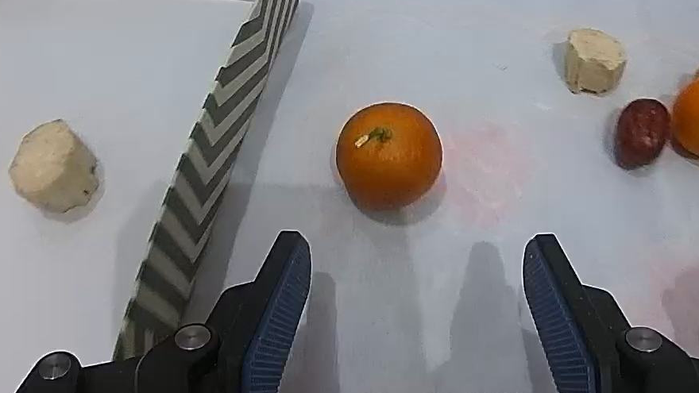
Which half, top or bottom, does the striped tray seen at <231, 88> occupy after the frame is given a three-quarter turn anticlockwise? top
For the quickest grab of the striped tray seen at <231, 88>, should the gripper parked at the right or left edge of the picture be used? left
